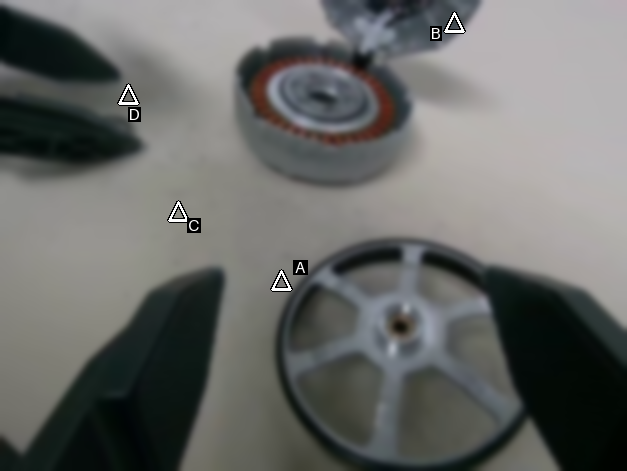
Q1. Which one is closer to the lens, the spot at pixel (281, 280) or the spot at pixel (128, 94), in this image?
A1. Of the spot at pixel (128, 94) and the spot at pixel (281, 280), the one nearer the lens is the spot at pixel (281, 280).

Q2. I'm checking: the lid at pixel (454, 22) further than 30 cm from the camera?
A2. No

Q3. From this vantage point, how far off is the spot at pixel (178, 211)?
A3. The estimated depth of the spot at pixel (178, 211) from the camera is 17.7 cm.

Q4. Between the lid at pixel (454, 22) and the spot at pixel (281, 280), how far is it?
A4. The spot at pixel (281, 280) and the lid at pixel (454, 22) sit about 16.0 cm from each other.

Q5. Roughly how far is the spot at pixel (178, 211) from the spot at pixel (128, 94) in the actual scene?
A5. The actual distance between the spot at pixel (178, 211) and the spot at pixel (128, 94) is close to 8.9 cm.

